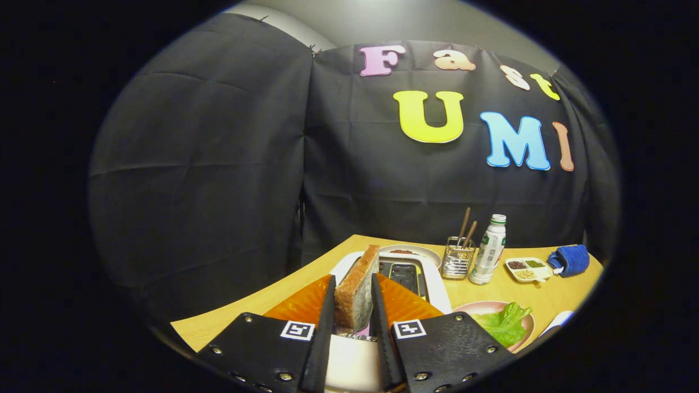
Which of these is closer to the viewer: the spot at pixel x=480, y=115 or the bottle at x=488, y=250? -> The bottle at x=488, y=250, I think.
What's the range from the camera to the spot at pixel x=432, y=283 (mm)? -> Its depth is about 158mm.
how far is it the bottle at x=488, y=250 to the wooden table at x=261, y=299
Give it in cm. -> roughly 52.9cm
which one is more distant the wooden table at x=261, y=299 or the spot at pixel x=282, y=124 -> I think the spot at pixel x=282, y=124.
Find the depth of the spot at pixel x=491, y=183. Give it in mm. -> Somewhere near 594mm.
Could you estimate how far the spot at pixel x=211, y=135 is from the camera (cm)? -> Roughly 45.1cm.
